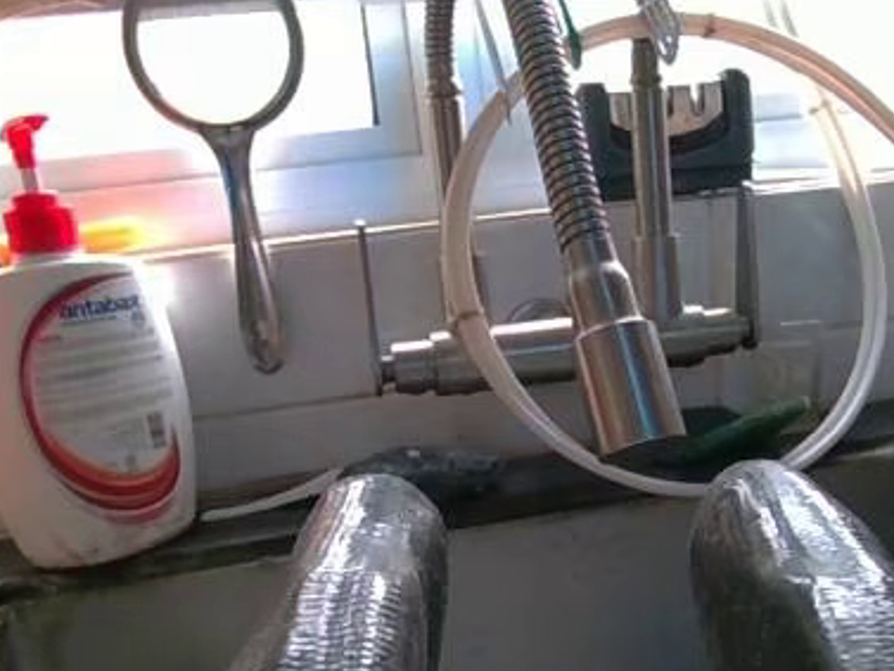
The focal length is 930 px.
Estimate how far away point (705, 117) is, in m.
0.471
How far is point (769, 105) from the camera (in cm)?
50.1
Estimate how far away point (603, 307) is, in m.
0.235
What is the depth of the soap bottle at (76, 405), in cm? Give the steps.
True span ≈ 18.3 cm
Endpoints: (11, 122), (112, 558)
Span in the image = √((112 - 11)² + (558 - 122)²) = 448 px
Depth = focal length × true span / span in the image = 930 × 18.3 / 448 = 38.0 cm
